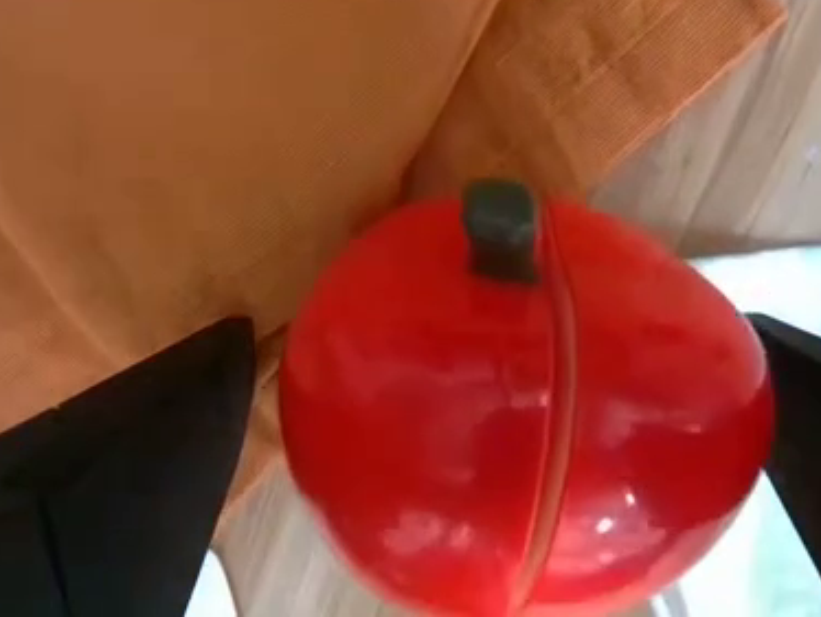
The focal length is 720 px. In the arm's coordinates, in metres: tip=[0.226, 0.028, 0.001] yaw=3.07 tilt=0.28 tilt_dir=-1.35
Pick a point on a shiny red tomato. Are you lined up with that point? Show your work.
Shiny red tomato: at (523, 402)
Going straight down, the gripper lands at: (502, 345)
Error right in the image ≈ 0.002 m
Error up in the image ≈ 0.004 m
Image right, in the arm's axes = (cos(yaw), sin(yaw)) = (cos(3.07), sin(3.07)) = (-0.997, 0.072)
Image up, in the arm's axes = (-sin(yaw), cos(yaw)) = (-0.072, -0.997)
Move = error right · image right + error up · image up = 0.002 · (-0.997, 0.072) + 0.004 · (-0.072, -0.997) = (-0.002, -0.004) m
New position = tip + move = (0.226, 0.028) + (-0.002, -0.004) = (0.224, 0.024) m
Distance to move = √((-0.002)² + (-0.004)²) = 0.004 m
Lined up (within 0.02 m)? 0.004 < 0.02, so yes
